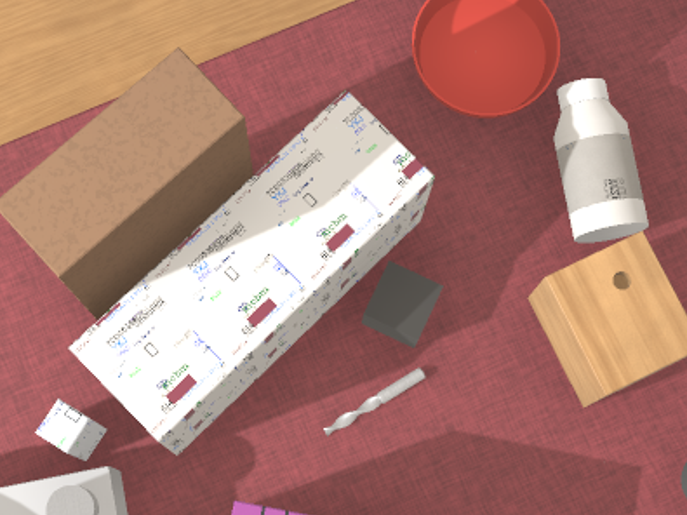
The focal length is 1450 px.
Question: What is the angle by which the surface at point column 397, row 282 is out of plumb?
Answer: 90 degrees

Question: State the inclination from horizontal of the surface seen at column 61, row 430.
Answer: 0 degrees

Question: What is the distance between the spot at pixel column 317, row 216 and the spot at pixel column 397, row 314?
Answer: 95 millimeters

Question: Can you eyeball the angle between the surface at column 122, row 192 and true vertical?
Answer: 90 degrees

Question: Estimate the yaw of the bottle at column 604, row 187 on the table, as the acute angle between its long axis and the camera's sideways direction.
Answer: 81 degrees

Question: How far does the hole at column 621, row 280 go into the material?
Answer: 9 millimeters

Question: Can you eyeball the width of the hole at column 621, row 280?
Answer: 11 millimeters

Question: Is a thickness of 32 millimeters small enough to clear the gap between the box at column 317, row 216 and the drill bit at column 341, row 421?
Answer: yes

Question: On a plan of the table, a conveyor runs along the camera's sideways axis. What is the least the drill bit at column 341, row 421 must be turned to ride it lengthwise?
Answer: 32 degrees

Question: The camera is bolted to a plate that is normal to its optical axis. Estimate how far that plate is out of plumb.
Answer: 78 degrees

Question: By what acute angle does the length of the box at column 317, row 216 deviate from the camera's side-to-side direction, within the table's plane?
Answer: 45 degrees

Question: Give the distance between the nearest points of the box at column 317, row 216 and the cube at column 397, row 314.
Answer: 8 millimeters

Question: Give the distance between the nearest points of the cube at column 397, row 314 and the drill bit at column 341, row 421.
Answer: 12 millimeters

